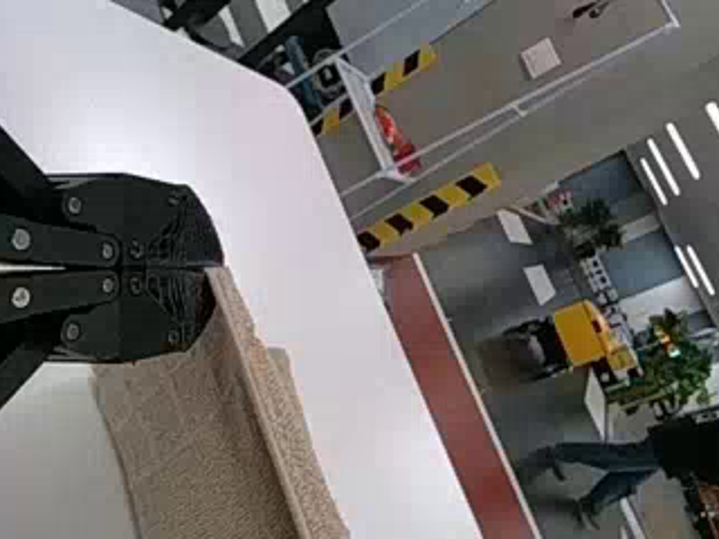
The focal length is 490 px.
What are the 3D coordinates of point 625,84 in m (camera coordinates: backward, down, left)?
(-1.783, -0.706, -1.014)

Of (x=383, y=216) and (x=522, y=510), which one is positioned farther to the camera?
(x=522, y=510)

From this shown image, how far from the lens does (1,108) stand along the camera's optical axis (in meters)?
0.314

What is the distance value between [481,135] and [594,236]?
12.719 meters

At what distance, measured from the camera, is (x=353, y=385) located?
0.500 m

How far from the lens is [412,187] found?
2.196m

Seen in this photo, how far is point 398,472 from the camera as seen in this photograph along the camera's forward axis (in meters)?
0.497

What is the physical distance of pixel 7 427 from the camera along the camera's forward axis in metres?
0.245

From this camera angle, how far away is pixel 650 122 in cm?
215.8

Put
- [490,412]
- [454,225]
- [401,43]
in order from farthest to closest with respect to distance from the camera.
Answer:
1. [490,412]
2. [454,225]
3. [401,43]

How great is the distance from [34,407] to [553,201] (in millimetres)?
13491

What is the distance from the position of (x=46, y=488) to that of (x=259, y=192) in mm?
328

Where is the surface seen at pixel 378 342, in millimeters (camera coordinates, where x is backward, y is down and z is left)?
(-576, 86, -24)

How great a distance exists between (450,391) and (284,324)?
2433mm

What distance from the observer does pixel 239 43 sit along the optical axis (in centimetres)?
238.5

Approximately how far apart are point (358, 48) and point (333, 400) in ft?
7.399

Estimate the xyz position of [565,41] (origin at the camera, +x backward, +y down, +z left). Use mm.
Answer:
(-1882, -910, -821)

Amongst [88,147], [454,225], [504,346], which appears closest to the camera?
[88,147]

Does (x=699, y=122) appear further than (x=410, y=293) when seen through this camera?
Yes

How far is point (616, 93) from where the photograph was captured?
1799 millimetres

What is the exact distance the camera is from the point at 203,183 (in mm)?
441

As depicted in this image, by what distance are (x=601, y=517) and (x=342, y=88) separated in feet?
14.154

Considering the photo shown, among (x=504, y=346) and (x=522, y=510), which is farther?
(x=504, y=346)
